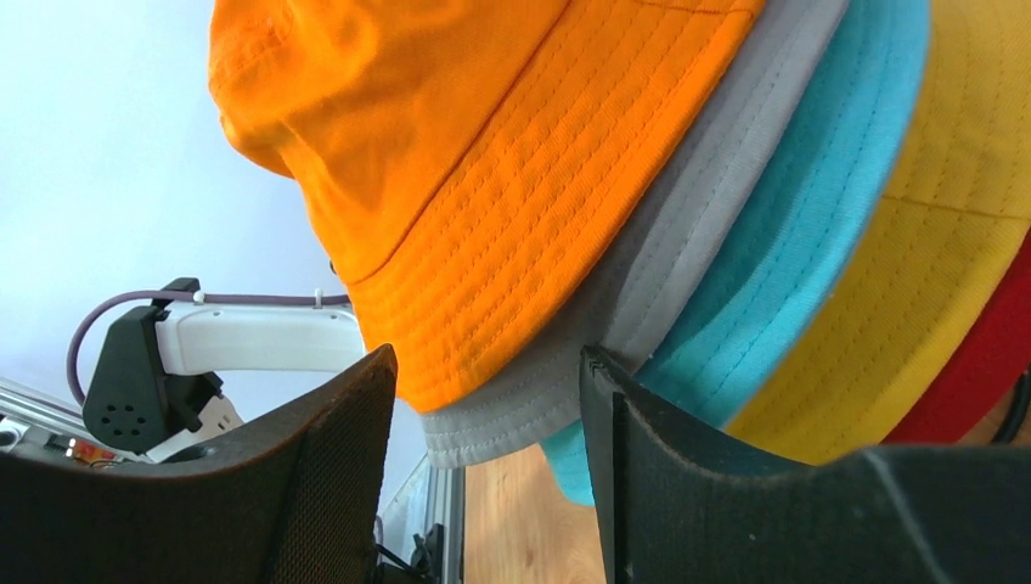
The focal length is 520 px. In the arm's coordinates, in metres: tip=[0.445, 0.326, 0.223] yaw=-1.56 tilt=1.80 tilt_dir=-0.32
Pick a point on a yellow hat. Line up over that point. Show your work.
Yellow hat: at (939, 243)
Spot straight below the gripper: (504, 365)
Gap right in the image: about 0.097 m
Gap up in the image: about 0.002 m
Image right, in the arm's axes = (cos(yaw), sin(yaw)) = (cos(-1.56), sin(-1.56)) = (0.011, -1.000)
Image up, in the arm's axes = (-sin(yaw), cos(yaw)) = (1.000, 0.011)
Move = gap right * image right + gap up * image up = 0.097 * (0.011, -1.000) + 0.002 * (1.000, 0.011) = (0.003, -0.097) m
Target = tip + move = (0.445, 0.326) + (0.003, -0.097) = (0.448, 0.229) m
Distance to move = sqrt(0.003^2 + (-0.097)^2) = 0.097 m
Lined up before moving (within 0.02 m)? 0.097 >= 0.02, so no
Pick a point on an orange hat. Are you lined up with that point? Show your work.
Orange hat: at (471, 122)
Spot straight below the gripper: (504, 365)
Gap right in the image: about 0.045 m, after correcting for the viewing angle (in raw pixels, the point is left of the landing spot)
Gap up in the image: about 0.033 m
Image right, in the arm's axes = (cos(yaw), sin(yaw)) = (cos(-1.56), sin(-1.56)) = (0.011, -1.000)
Image up, in the arm's axes = (-sin(yaw), cos(yaw)) = (1.000, 0.011)
Move = gap right * image right + gap up * image up = 0.045 * (0.011, -1.000) + 0.033 * (1.000, 0.011) = (0.033, -0.045) m
Target = tip + move = (0.445, 0.326) + (0.033, -0.045) = (0.478, 0.281) m
Distance to move = sqrt(0.033^2 + (-0.045)^2) = 0.056 m
Lined up (within 0.02 m)? 0.056 >= 0.02, so no
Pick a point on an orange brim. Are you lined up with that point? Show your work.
Orange brim: at (524, 215)
Spot straight below the gripper: (504, 365)
Gap right in the image: about 0.036 m
Gap up in the image: about 0.016 m
Image right, in the arm's axes = (cos(yaw), sin(yaw)) = (cos(-1.56), sin(-1.56)) = (0.011, -1.000)
Image up, in the arm's axes = (-sin(yaw), cos(yaw)) = (1.000, 0.011)
Move = gap right * image right + gap up * image up = 0.036 * (0.011, -1.000) + 0.016 * (1.000, 0.011) = (0.016, -0.036) m
Target = tip + move = (0.445, 0.326) + (0.016, -0.036) = (0.461, 0.290) m
Distance to move = sqrt(0.016^2 + (-0.036)^2) = 0.039 m
Lined up (within 0.02 m)? 0.039 >= 0.02, so no
